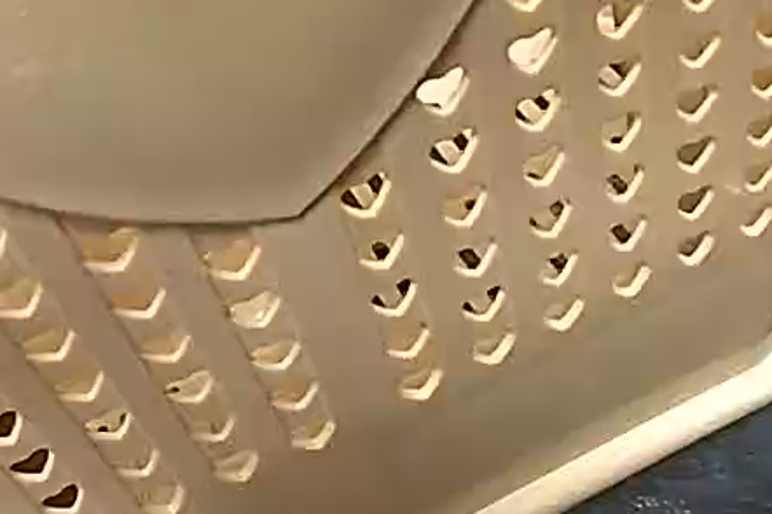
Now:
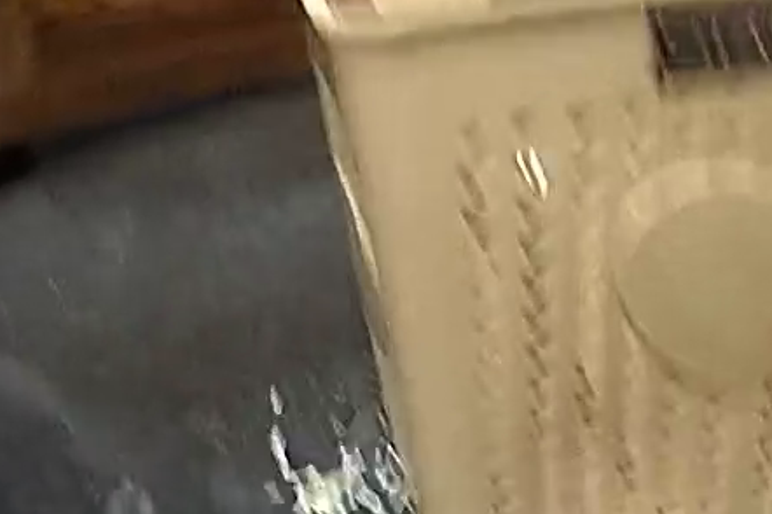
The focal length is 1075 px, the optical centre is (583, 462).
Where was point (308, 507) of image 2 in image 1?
out of view
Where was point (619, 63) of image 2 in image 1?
out of view
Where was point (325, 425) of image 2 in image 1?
out of view
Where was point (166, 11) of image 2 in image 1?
out of view
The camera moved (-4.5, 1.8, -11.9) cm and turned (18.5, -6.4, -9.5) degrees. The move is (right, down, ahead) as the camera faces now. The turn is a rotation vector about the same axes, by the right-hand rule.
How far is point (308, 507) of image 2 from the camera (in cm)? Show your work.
In image 1: out of view, so can't triangulate
Estimated depth ≈ 29.8 cm
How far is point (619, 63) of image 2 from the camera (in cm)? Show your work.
In image 1: out of view, so can't triangulate
Estimated depth ≈ 15.5 cm
